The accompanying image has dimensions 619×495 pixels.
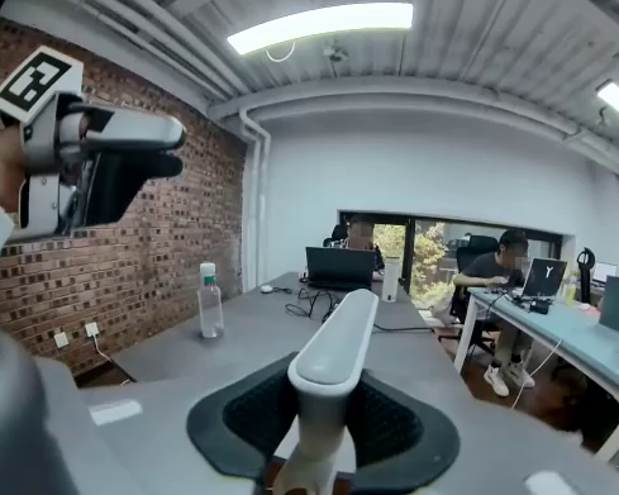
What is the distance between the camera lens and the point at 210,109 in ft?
5.927

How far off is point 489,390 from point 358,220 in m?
1.560

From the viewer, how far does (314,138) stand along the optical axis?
2.287m

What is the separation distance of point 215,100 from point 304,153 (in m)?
1.221

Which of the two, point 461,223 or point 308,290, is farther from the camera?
point 461,223

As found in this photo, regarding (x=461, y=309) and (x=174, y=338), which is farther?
(x=461, y=309)

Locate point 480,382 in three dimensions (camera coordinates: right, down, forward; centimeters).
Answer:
(124.7, 99.2, 87.3)

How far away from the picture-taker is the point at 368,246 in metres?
1.263

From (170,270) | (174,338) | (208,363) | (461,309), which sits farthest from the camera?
(170,270)

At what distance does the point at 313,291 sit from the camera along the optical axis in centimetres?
94.2

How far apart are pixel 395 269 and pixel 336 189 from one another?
1.678 metres

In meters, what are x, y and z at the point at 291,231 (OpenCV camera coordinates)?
(-0.226, -0.210, 2.428)

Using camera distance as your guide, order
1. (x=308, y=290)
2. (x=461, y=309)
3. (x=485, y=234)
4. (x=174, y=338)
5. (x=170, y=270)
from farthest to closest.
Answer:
1. (x=485, y=234)
2. (x=170, y=270)
3. (x=461, y=309)
4. (x=308, y=290)
5. (x=174, y=338)

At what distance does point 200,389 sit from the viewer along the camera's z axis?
0.282 meters

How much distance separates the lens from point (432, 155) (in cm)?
188.3

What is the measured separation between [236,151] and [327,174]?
1.265 m

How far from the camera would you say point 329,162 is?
225.0 centimetres

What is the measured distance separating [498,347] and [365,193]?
1.992m

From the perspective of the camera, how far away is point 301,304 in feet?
2.512

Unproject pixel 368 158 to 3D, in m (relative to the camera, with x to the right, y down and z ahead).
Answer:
(0.688, -1.069, 2.112)

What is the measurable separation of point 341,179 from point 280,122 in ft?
3.991

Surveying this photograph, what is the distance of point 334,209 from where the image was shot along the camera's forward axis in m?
2.274

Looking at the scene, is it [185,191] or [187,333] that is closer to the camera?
[187,333]
